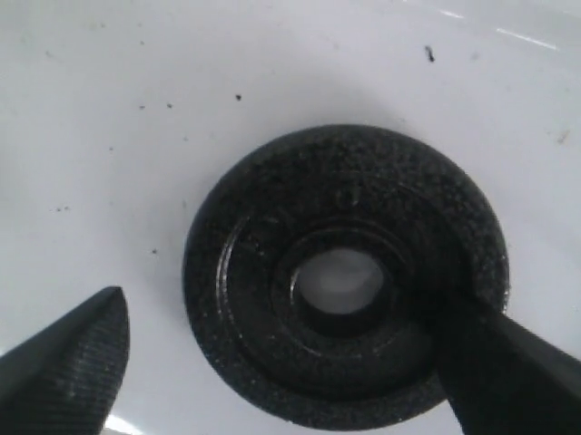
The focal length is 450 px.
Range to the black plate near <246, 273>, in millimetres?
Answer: 122 millimetres
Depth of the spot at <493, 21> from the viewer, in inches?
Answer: 4.6 inches
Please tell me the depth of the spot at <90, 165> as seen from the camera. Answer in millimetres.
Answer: 131 millimetres
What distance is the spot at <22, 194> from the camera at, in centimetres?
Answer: 13.5 centimetres
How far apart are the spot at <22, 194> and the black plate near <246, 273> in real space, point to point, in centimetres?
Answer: 7.3 centimetres
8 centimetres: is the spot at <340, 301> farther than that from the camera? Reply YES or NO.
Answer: YES
